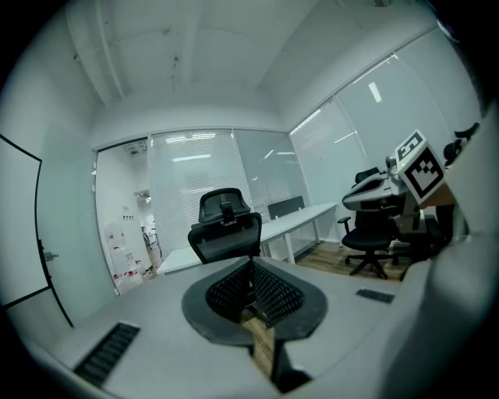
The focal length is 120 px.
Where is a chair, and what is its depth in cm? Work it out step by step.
Location: (227, 230)
Opposite edges: (191, 229), (261, 219)
Span in pixels = sqrt((261 - 191)**2 + (229 - 219)**2) = 71 px
True span ~ 49.3 cm
Depth = focal length * true span / span in pixels = 120 * 49.3 / 71 = 83.3 cm
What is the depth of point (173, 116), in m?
1.523
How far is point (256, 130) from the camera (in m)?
2.089
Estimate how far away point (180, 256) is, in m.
1.028
